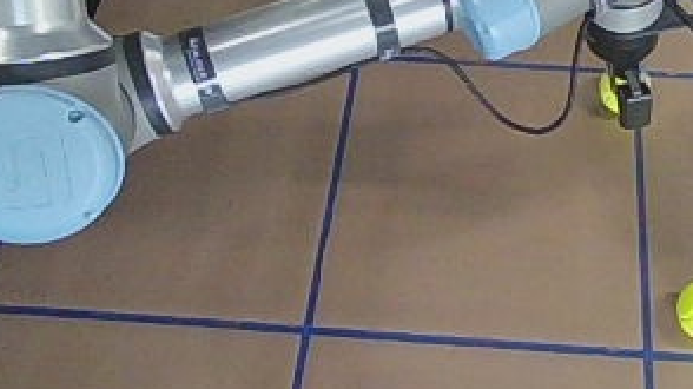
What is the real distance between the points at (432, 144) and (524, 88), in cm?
15.8
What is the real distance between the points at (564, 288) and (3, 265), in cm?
68.7
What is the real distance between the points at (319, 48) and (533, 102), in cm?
48.5
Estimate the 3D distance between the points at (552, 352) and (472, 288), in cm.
12.1
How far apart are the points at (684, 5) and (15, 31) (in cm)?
56.2
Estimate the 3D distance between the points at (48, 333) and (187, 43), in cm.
48.7
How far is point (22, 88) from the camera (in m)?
0.570
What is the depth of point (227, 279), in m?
1.058
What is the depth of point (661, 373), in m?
0.995
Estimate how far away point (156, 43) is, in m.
0.758
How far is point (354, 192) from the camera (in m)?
1.126
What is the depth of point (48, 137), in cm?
57.9
